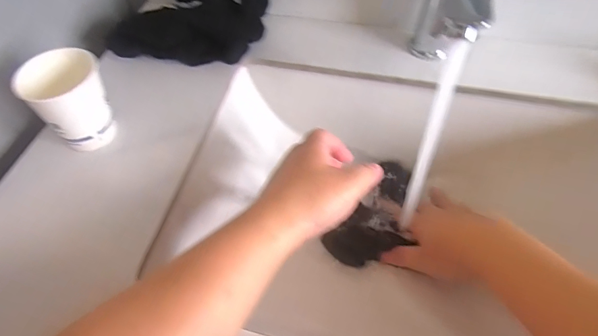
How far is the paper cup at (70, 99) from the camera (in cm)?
38.1
